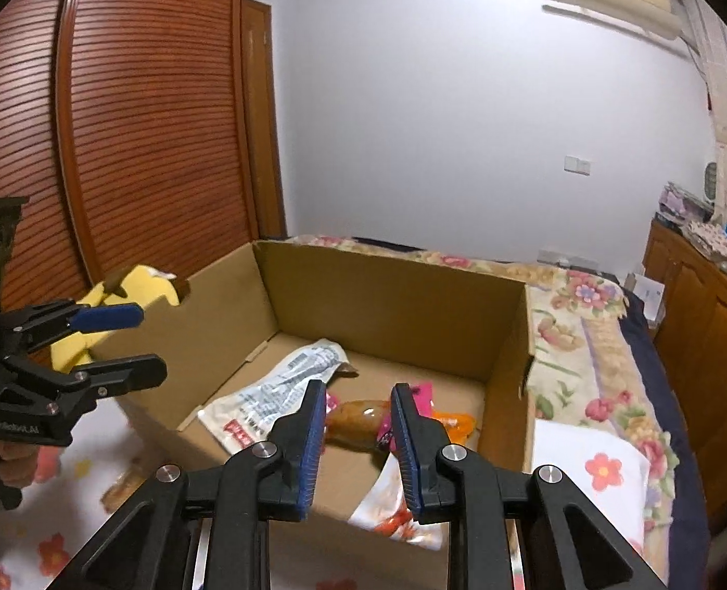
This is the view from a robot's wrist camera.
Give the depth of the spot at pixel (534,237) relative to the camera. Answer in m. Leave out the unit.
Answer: 1.747
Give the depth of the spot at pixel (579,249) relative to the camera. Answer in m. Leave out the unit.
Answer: 1.651
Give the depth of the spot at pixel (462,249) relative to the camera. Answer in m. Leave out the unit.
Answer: 1.970
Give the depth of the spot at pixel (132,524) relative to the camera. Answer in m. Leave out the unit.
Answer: 0.042
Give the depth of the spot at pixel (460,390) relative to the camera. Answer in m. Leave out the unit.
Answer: 0.310
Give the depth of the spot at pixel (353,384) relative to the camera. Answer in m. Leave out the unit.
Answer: 0.324
